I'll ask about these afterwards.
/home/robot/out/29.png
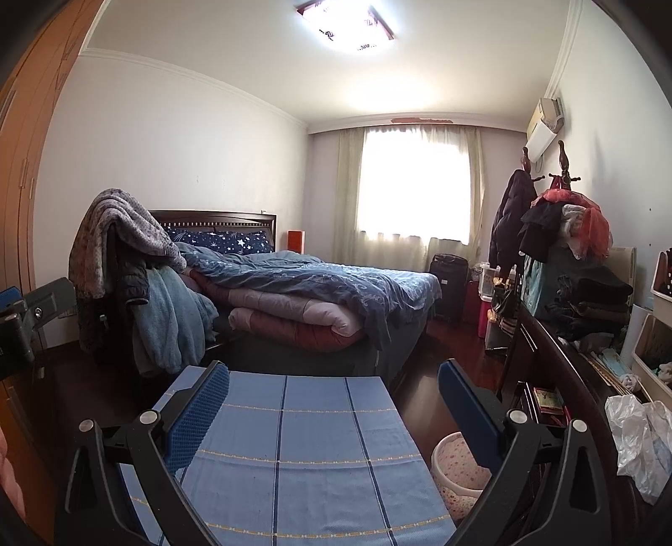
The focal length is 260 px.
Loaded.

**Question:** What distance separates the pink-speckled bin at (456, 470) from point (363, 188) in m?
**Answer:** roughly 3.36 m

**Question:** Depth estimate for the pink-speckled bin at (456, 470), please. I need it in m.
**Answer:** roughly 0.56 m

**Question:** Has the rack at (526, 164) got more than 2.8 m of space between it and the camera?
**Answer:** no

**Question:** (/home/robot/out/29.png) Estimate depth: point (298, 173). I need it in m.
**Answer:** roughly 3.53 m

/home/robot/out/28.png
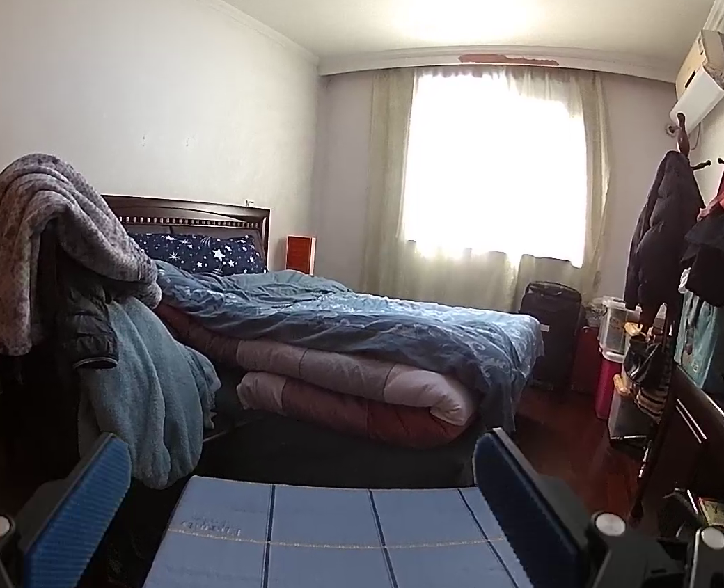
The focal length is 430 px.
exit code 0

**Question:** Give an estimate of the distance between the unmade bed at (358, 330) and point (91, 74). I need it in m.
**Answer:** roughly 2.08 m

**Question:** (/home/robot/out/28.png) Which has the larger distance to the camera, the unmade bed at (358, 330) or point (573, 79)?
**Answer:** point (573, 79)

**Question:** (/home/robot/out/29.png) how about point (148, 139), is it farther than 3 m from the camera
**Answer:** no

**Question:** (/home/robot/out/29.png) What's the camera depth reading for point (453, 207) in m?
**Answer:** roughly 2.81 m

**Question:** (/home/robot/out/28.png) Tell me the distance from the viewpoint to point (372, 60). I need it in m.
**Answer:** roughly 3.44 m

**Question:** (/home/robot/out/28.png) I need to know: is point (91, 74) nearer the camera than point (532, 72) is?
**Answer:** yes

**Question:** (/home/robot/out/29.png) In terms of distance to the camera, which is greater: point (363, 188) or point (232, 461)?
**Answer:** point (363, 188)

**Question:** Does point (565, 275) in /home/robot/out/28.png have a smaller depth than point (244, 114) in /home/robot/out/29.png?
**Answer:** no

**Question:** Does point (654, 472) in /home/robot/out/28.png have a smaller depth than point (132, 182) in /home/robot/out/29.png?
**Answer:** yes

